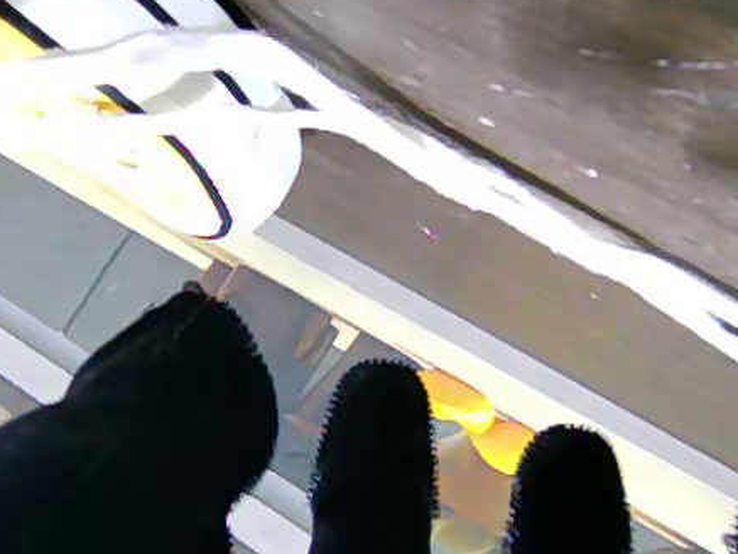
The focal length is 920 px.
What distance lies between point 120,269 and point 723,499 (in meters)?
0.382

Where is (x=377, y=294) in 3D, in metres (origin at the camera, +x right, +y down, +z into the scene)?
(0.004, 0.011, 0.530)

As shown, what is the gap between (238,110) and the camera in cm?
23.5

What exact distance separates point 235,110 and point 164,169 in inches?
1.25

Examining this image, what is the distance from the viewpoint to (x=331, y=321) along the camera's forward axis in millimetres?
554

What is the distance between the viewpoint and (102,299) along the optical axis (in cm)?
59.3

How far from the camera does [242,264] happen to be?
22.71 inches

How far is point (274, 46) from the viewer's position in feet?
0.735

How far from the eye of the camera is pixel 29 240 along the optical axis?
2.025 ft

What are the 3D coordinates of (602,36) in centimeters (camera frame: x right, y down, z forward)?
(3.5, -3.6, 13.9)

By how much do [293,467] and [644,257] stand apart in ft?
1.075

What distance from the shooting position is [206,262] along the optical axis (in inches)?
23.08

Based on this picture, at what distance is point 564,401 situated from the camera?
1.620 feet

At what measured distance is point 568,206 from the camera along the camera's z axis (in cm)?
23.9

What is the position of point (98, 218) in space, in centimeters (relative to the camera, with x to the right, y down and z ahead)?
(-18.1, -3.8, 61.2)
